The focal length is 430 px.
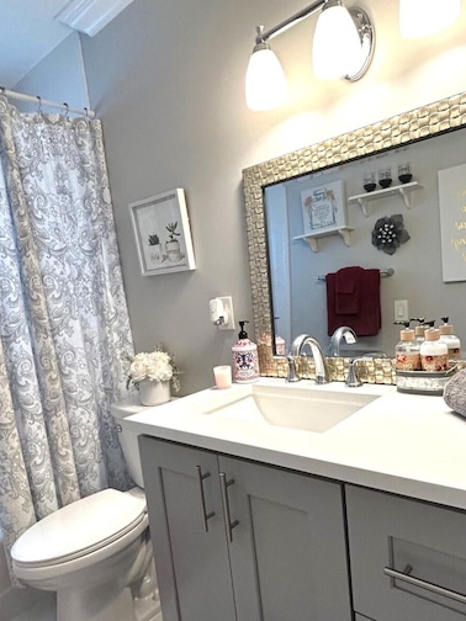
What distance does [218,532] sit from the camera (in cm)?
97

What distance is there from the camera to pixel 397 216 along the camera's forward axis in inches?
46.4

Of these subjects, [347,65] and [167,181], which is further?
[167,181]

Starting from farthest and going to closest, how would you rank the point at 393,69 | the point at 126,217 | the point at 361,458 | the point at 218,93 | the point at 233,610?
the point at 126,217 > the point at 218,93 > the point at 393,69 > the point at 233,610 > the point at 361,458

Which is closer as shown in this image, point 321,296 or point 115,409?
point 321,296

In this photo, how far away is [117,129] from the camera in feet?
6.39

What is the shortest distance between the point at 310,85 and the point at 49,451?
5.24 ft

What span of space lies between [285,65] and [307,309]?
0.75 meters

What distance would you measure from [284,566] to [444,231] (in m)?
0.88

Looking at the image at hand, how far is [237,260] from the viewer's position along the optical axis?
158 cm

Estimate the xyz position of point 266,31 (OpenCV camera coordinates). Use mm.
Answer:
(104, -843, 1371)

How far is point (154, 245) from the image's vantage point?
6.02 feet

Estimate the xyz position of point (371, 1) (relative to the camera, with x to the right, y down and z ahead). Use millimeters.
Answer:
(361, -797, 1176)

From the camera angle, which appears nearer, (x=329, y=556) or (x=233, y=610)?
(x=329, y=556)

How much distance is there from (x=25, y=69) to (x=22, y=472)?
6.68ft

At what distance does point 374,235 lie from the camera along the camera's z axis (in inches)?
48.1

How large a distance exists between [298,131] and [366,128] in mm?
232

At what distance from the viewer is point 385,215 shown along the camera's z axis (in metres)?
1.20

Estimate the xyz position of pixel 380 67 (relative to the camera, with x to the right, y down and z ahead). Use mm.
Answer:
(388, -634, 1177)

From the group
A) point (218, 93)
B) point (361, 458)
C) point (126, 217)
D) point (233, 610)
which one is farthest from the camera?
point (126, 217)

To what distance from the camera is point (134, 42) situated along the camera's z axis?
71.1 inches

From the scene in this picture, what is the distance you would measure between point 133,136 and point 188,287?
2.29ft

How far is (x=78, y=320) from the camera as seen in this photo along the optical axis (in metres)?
1.83
